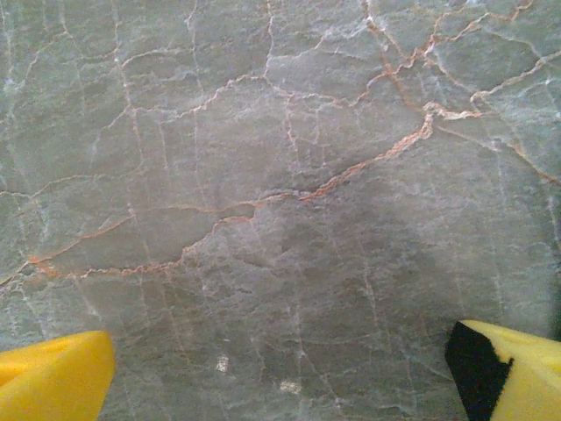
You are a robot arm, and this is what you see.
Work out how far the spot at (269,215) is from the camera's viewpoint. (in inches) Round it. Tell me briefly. Roughly 4 in.
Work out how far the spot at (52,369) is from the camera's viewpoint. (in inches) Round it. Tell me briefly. Roughly 3 in.
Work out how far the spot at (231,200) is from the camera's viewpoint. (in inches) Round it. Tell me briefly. Roughly 4 in.
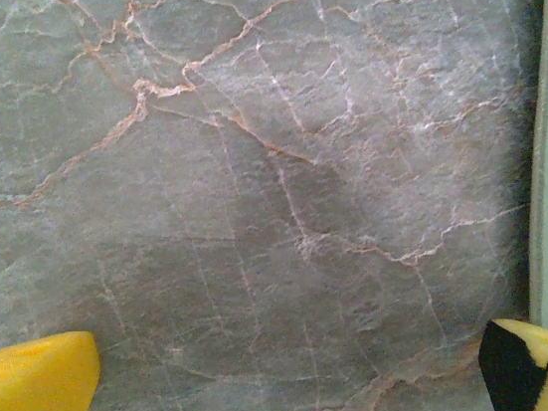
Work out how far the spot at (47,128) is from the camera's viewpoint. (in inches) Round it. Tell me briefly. Roughly 4 in.
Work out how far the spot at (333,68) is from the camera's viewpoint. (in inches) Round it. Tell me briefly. Roughly 4 in.
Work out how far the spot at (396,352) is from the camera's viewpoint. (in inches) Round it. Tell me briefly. Roughly 4 in.
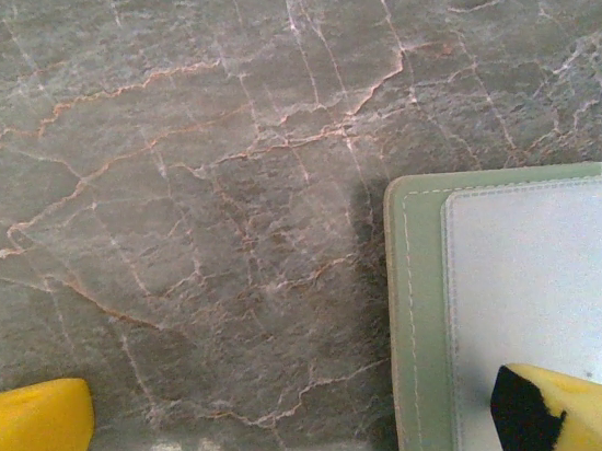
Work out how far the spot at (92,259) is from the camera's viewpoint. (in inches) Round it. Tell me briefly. Roughly 4 in.
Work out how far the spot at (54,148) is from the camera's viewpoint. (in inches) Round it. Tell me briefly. Roughly 4 in.
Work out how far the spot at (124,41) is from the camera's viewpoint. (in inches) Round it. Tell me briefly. Roughly 4 in.
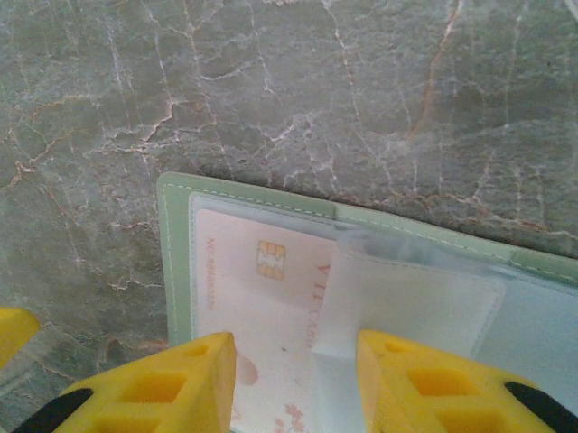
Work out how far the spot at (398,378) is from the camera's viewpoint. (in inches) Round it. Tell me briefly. Roughly 3 in.
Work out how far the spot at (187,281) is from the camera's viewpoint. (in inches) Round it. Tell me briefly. Roughly 5 in.
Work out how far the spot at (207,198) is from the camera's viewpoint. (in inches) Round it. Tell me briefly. Roughly 4 in.
